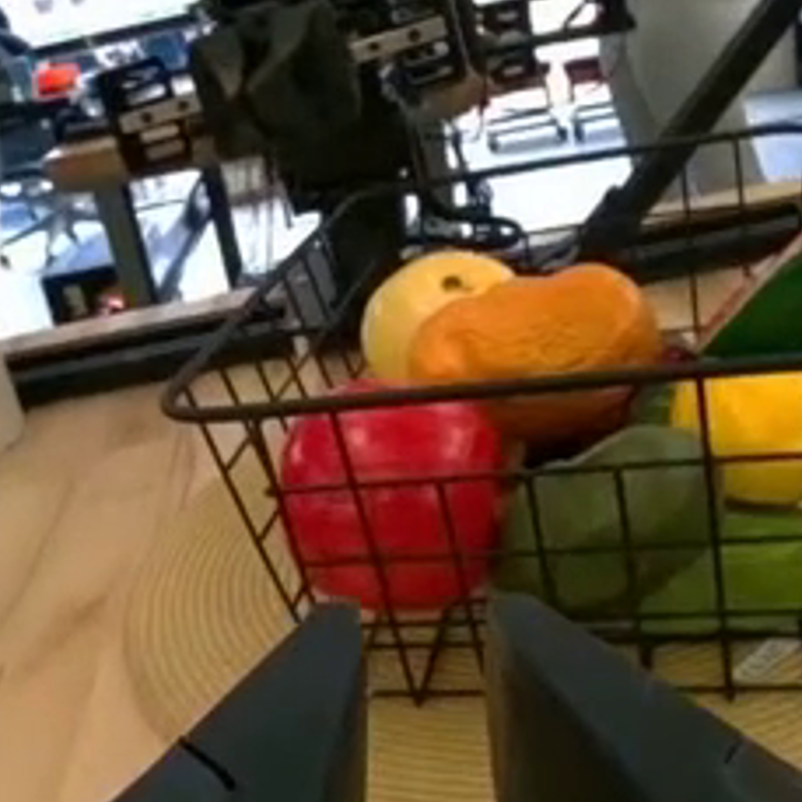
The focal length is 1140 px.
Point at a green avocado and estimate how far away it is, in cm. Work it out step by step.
Location: (572, 562)
Opposite edges: (500, 577), (705, 479)
Size in the image = √((705 - 500)² + (577 - 479)²) = 227 px
Actual size ≈ 7.2 cm
Depth = focal length × actual size / size in the image = 1140 × 7.2 / 227 = 36.2 cm
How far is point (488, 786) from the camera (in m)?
0.35
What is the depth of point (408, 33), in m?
0.55
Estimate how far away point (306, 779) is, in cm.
6.9
